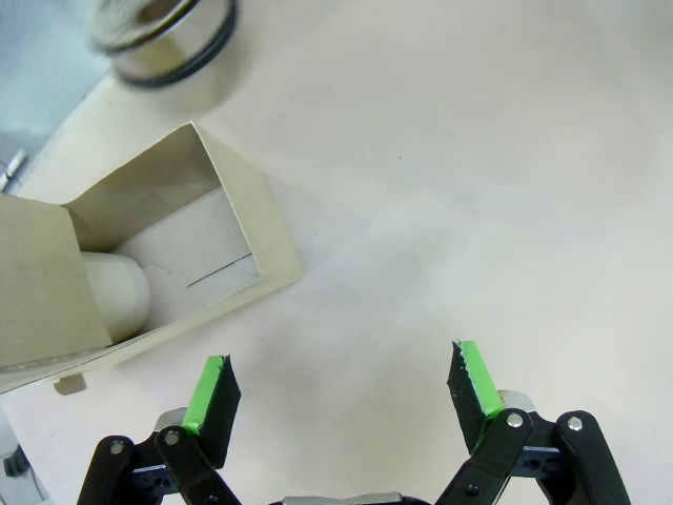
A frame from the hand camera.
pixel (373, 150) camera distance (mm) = 247
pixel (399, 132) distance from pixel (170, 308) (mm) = 204
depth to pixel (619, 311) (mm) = 215
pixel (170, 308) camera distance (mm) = 258
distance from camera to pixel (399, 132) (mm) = 246
